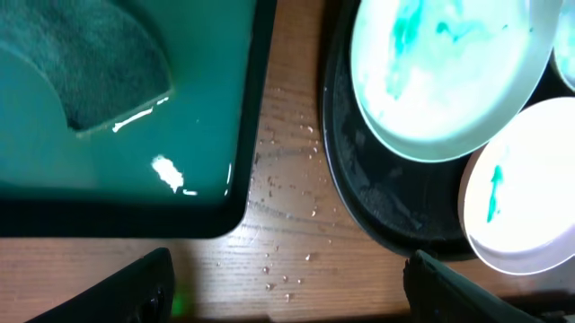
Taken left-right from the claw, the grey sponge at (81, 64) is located 118 millimetres to the left.
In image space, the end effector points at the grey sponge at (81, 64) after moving up.
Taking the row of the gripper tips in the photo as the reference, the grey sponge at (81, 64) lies above it.
